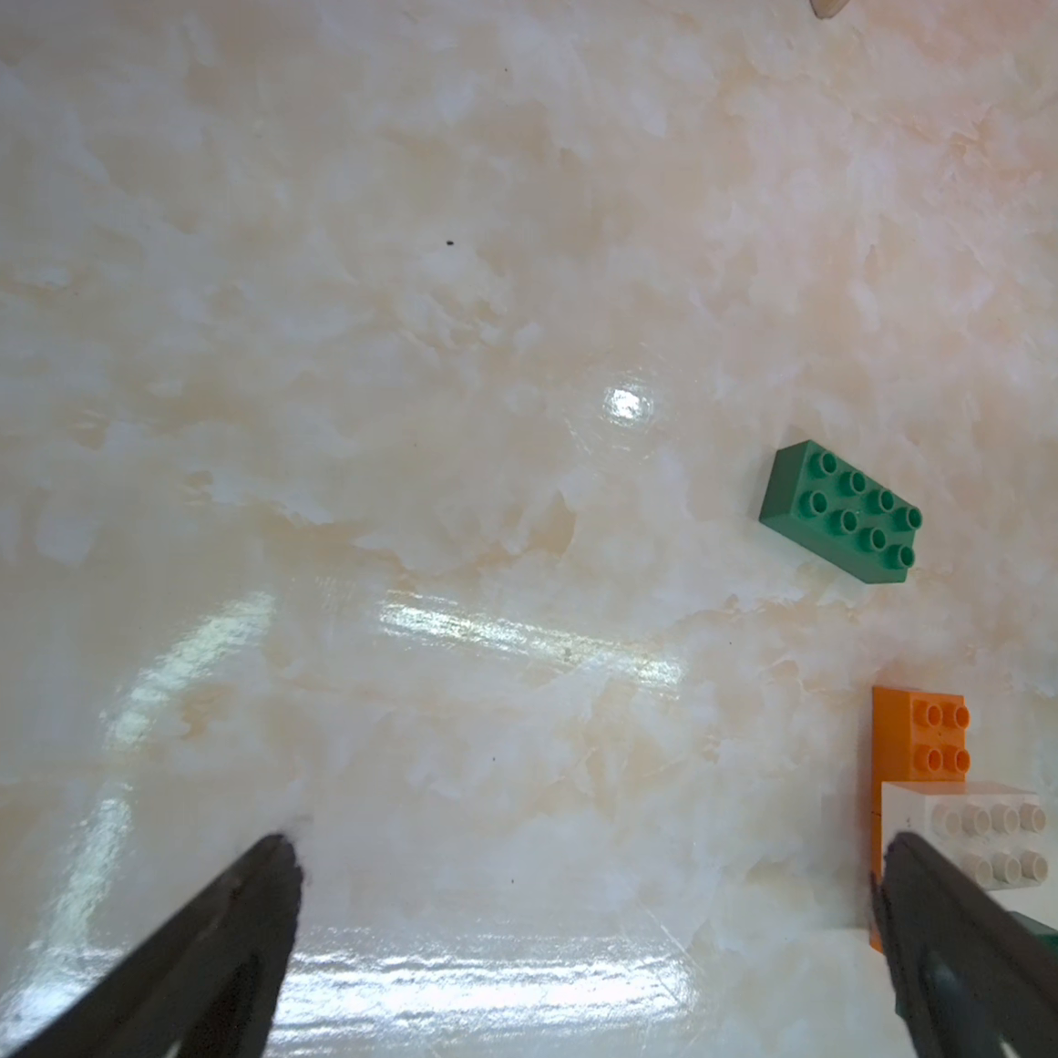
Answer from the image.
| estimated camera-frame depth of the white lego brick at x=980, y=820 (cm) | 22.1 |
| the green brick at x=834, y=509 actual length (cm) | 6.8 |
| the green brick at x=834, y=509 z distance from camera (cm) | 24.3 |
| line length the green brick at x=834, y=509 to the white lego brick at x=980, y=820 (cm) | 11.6 |
